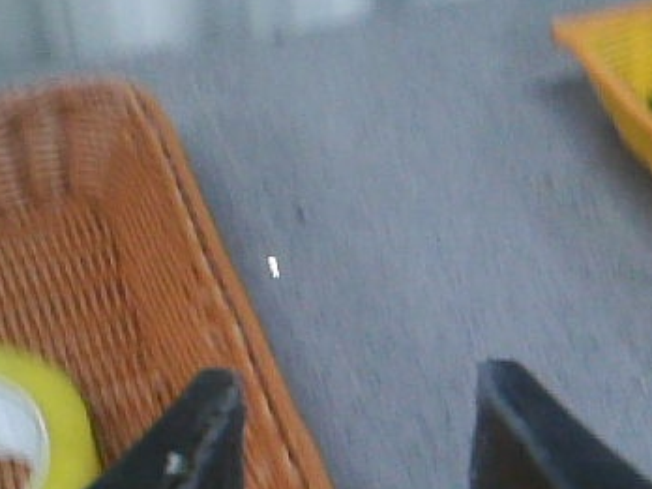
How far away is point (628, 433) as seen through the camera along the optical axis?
40.8cm

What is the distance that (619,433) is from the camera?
1.337 ft

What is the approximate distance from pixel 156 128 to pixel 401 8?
0.282 meters

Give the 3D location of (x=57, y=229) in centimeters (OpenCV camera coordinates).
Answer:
(-13.4, -0.8, 46.7)

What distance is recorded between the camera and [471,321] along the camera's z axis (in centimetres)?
45.1

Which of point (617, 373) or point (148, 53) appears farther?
point (148, 53)

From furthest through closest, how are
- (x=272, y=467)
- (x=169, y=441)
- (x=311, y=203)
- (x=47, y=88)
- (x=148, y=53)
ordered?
(x=148, y=53) → (x=311, y=203) → (x=47, y=88) → (x=272, y=467) → (x=169, y=441)

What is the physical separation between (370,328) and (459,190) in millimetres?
117

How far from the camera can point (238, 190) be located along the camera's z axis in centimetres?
51.2

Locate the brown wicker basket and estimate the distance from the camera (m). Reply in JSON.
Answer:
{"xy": [109, 201], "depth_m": 0.472}

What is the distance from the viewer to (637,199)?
0.516m

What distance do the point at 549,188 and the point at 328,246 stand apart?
13.6 cm

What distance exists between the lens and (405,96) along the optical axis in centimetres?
58.3

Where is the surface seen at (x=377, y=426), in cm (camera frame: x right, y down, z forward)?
(2.3, 7.9, 40.6)

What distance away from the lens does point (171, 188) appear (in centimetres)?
41.0

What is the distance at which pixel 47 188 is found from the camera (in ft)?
1.572

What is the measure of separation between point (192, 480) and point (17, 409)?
0.908 ft

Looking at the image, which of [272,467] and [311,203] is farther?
[311,203]
